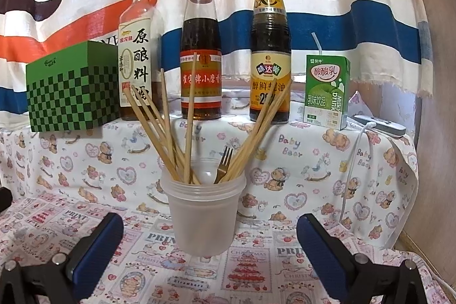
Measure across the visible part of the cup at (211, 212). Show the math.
Actual size: about 12.9 cm
Opposite edges: (197, 158), (222, 252)
Size in pixels = sqrt((222 - 197)^2 + (252 - 158)^2) = 97 px
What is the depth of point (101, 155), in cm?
30.1
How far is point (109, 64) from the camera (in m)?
0.282
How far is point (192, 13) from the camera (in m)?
0.257
